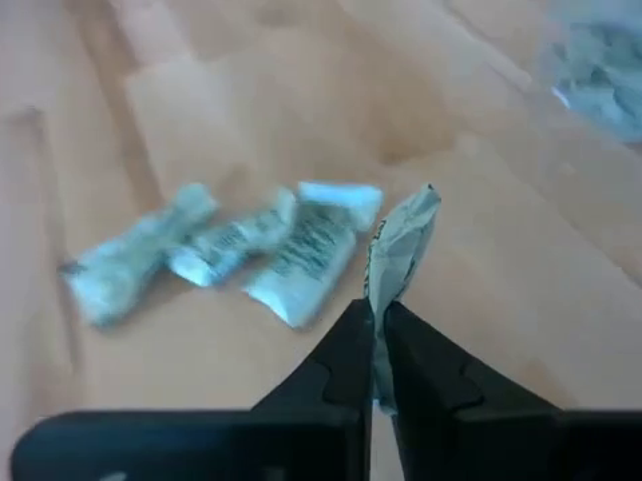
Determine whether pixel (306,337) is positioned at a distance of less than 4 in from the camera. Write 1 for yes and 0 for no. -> 0
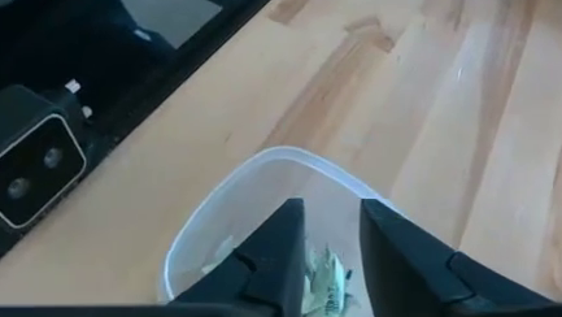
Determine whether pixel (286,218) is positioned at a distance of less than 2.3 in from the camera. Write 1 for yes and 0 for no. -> 0
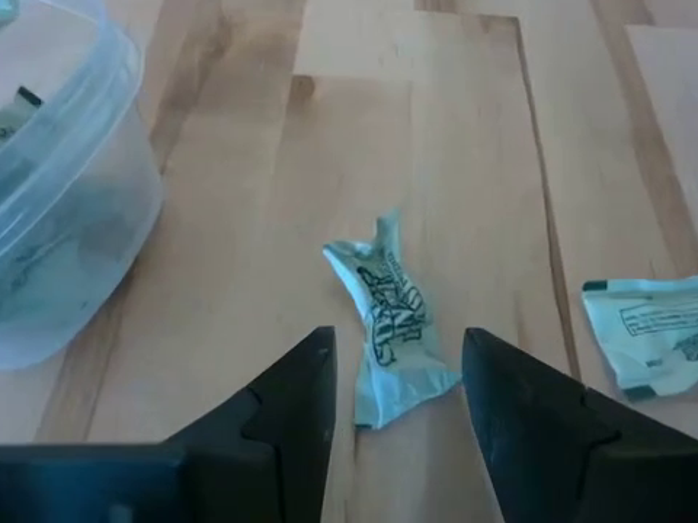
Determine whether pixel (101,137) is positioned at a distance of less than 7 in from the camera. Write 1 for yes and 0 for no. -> 1
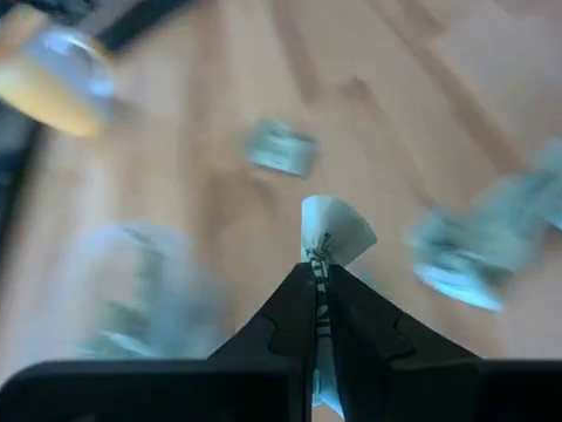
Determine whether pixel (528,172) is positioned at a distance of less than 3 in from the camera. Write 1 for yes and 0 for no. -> 0
